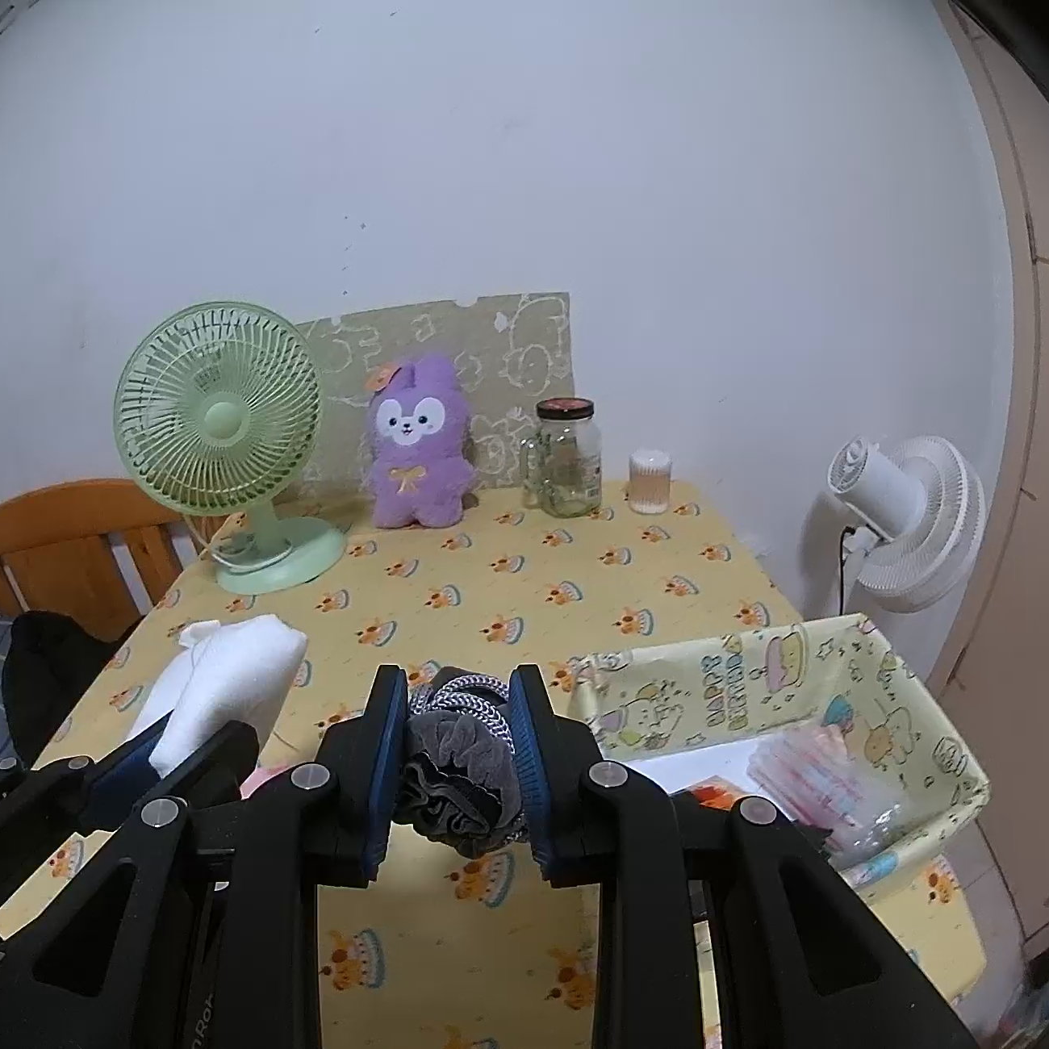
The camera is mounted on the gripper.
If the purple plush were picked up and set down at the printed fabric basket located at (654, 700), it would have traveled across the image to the right.
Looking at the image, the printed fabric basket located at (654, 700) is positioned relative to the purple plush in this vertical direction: down.
